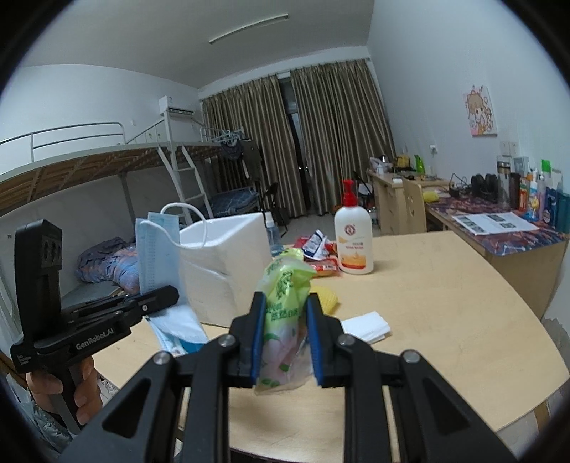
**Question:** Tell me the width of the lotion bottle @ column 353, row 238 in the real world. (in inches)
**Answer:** 3.1 inches

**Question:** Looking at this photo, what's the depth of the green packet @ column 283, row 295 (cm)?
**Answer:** 10.4 centimetres

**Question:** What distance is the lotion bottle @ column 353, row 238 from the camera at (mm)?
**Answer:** 426 millimetres

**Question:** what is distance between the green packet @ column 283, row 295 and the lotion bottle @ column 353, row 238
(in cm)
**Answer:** 35.2 centimetres

